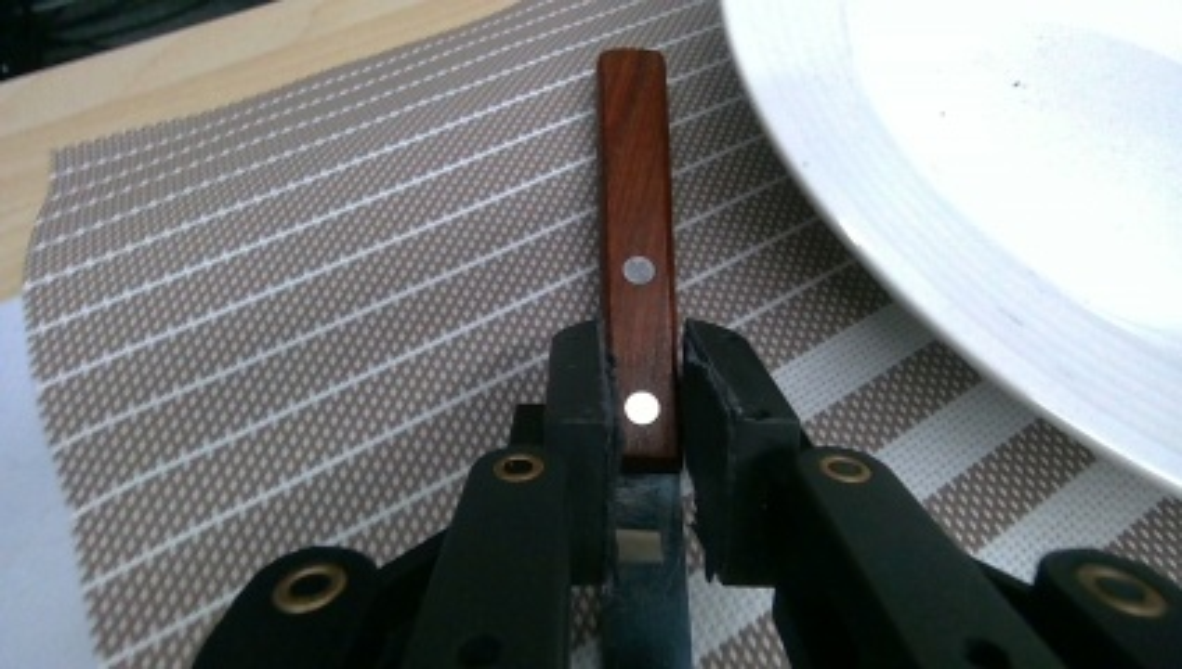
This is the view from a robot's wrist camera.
Operator: For my lab report, what is the width of the brown wooden handle? Tell me briefly.
Robot: Looks like 1.1 cm.
Operator: Any idea how far the white plate near (974, 118) is from the brown wooden handle near (634, 107)? Tell me briefly.
Robot: Roughly 8.4 cm in a straight line.
